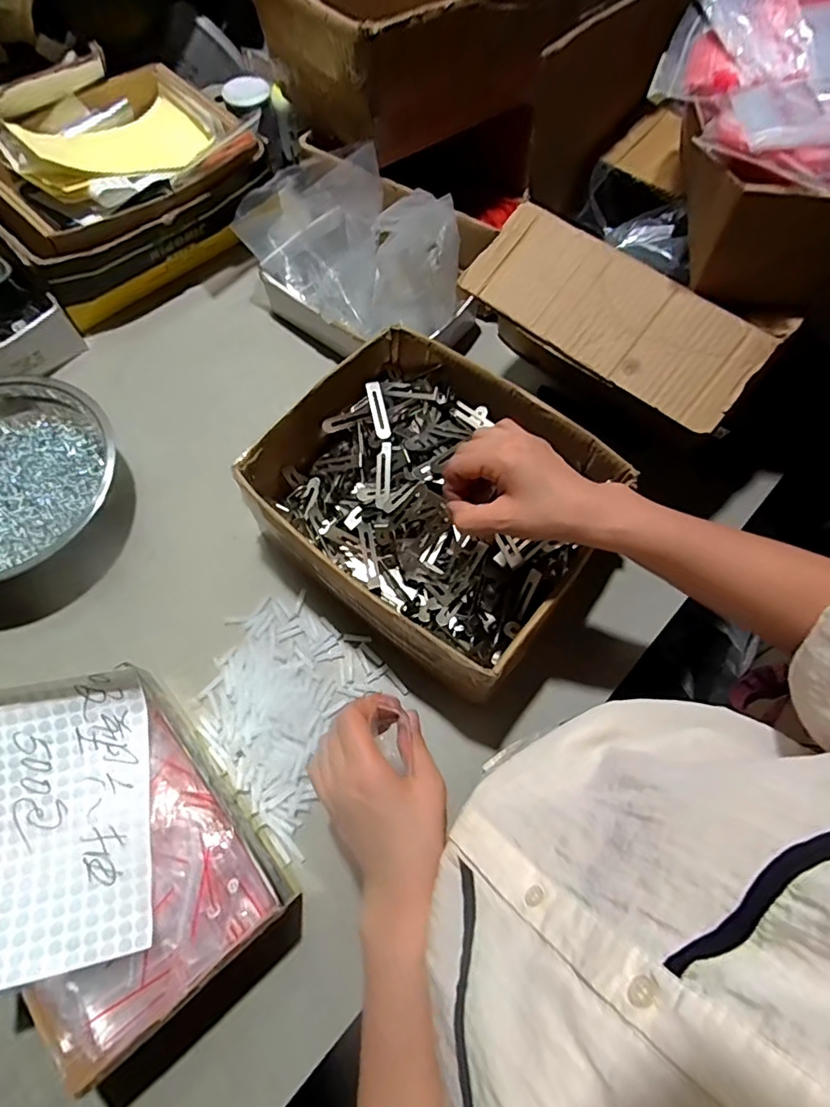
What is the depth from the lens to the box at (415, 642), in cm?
56.2
